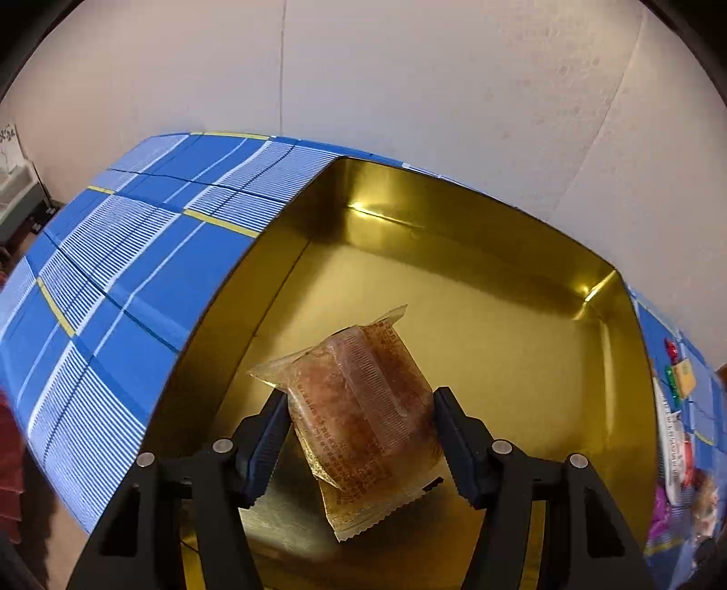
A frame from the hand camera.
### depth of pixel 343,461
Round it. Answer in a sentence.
The depth at pixel 343,461 is 0.09 m.

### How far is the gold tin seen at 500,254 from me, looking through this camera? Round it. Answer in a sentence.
Relative to the camera, the gold tin seen at 500,254 sits at a depth of 0.22 m.

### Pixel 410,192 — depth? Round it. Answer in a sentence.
The depth at pixel 410,192 is 0.21 m.

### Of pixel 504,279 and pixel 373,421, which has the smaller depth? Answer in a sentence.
Comparing pixel 504,279 and pixel 373,421, the smaller distance from the camera belongs to pixel 373,421.

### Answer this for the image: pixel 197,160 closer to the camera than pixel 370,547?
No

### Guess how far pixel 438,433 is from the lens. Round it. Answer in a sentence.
The photo places pixel 438,433 at a depth of 0.10 m.

